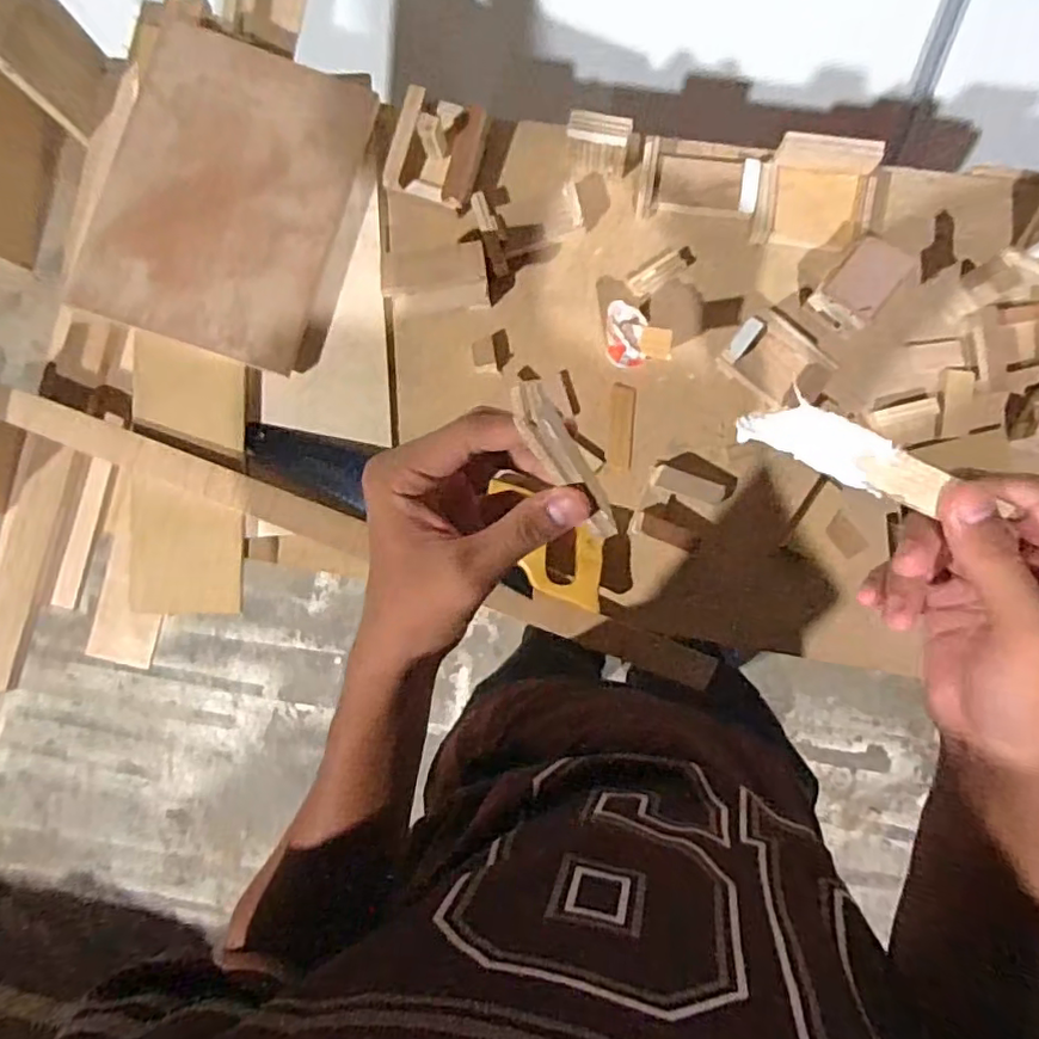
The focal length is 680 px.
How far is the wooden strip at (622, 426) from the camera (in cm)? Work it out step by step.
Edges: (623, 383), (617, 470)
Physical size ≈ 9.4 cm
Apparent size = sqrt((623 - 617)^2 + (470 - 383)^2) = 87 px
Distance = focal length * physical size / apparent size = 680 * 9.4 / 87 = 73.5 cm
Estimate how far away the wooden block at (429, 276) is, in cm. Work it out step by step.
Edges: (382, 284), (487, 271)
Physical size ≈ 11.0 cm
Apparent size = sqrt((487 - 382)^2 + (284 - 271)^2) = 106 px
Distance = focal length * physical size / apparent size = 680 * 11.0 / 106 = 70.6 cm
